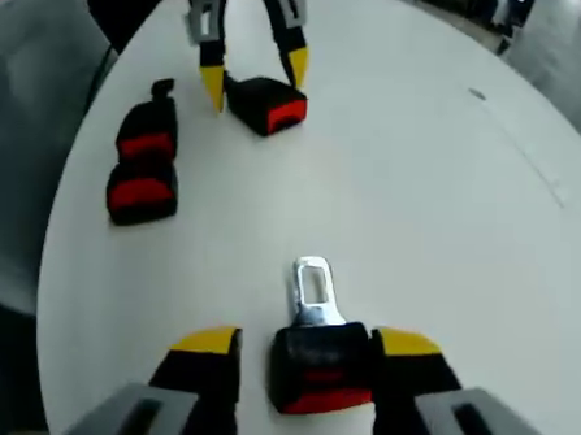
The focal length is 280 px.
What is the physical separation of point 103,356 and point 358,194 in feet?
0.699

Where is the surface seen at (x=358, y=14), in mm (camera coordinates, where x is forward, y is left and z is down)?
(595, -186, -562)

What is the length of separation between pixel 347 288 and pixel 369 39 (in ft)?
1.671

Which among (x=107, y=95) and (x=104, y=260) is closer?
(x=104, y=260)

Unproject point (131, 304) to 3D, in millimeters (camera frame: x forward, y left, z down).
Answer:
(143, 97, 54)

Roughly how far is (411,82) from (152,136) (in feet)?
1.191

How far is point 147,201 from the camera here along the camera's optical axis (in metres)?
0.162

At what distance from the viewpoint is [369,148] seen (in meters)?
0.244

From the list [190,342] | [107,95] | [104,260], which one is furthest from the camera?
[107,95]

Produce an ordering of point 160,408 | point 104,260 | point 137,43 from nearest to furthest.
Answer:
1. point 160,408
2. point 104,260
3. point 137,43

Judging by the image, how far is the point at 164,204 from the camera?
0.549ft

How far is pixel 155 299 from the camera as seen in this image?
14.7 cm

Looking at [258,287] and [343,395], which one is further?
[258,287]

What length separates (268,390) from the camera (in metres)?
0.126

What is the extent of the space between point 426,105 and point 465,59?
45.1cm

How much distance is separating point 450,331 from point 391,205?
0.107 metres

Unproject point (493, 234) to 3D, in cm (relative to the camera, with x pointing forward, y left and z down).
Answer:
(20.1, -18.5, 1.7)

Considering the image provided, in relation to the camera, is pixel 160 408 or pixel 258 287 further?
pixel 258 287

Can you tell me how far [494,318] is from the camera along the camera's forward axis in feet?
0.512

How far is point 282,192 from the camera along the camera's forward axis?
7.99 inches

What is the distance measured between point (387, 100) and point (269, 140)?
0.568 feet

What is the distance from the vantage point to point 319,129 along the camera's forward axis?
9.89 inches

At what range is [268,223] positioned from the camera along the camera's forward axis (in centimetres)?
18.6
